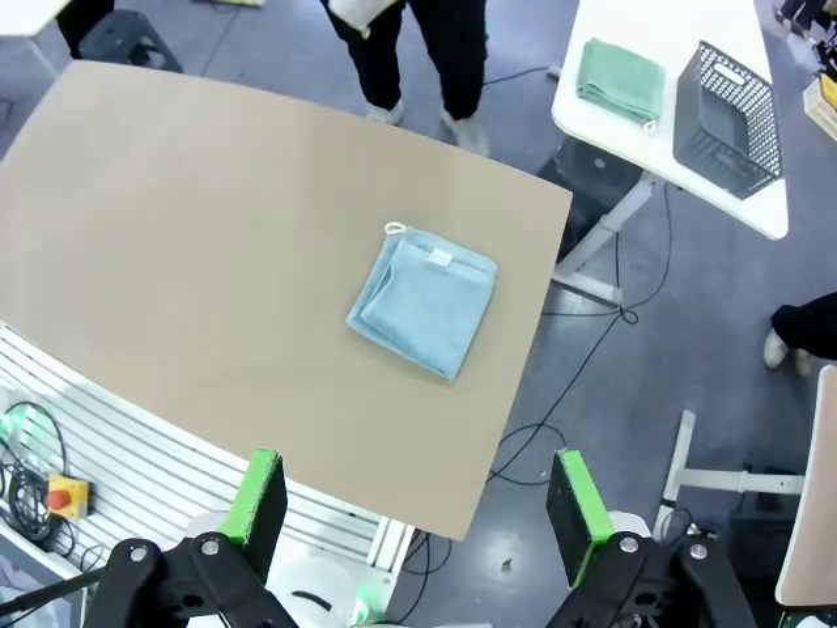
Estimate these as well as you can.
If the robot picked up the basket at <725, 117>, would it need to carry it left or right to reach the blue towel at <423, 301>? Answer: left
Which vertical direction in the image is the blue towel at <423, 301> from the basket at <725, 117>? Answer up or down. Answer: down
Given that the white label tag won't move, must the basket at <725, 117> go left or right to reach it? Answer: left
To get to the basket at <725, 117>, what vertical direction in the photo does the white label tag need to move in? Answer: up
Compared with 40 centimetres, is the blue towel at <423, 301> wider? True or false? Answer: false
